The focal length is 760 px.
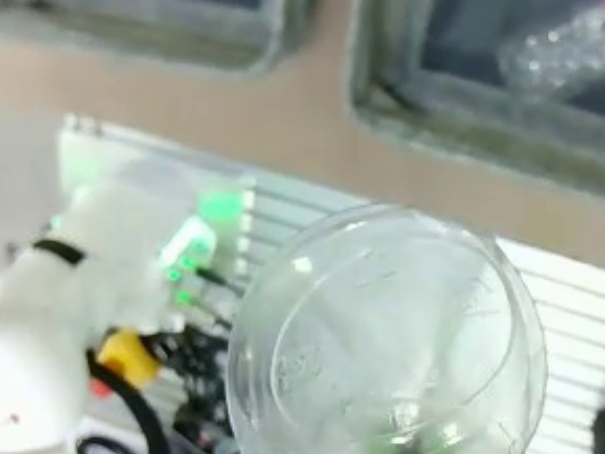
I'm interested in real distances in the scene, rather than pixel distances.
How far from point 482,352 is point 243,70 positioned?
1.429 feet

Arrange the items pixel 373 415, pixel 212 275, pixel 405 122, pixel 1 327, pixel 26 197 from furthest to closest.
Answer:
pixel 26 197 → pixel 212 275 → pixel 1 327 → pixel 405 122 → pixel 373 415

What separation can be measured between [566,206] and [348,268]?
493 millimetres

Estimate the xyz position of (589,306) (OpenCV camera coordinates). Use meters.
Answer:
(0.300, 0.082, 0.766)

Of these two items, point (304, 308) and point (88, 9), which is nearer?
point (304, 308)

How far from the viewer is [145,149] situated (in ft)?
2.808

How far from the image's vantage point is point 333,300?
122mm

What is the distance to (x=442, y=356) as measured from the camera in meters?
0.113

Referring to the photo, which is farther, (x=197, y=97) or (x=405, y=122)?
(x=197, y=97)

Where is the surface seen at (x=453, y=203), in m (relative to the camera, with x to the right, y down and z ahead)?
(0.120, -0.019, 0.608)

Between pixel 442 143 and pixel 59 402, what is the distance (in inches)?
14.09

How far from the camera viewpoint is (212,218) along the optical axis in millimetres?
868

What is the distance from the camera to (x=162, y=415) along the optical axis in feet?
3.413

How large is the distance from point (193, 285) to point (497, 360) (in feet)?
2.545

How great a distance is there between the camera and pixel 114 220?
2.595 feet

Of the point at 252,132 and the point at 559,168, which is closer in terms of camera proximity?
the point at 559,168

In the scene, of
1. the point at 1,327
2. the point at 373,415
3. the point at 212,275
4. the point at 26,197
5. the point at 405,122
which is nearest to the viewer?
the point at 373,415

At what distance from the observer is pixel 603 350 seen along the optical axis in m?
0.786

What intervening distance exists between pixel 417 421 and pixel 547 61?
0.435m

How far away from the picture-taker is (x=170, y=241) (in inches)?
32.70

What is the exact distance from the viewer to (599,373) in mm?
800

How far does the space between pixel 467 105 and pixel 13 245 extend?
6.221 ft

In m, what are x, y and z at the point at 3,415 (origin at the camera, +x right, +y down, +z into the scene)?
(-0.241, 0.145, 0.570)
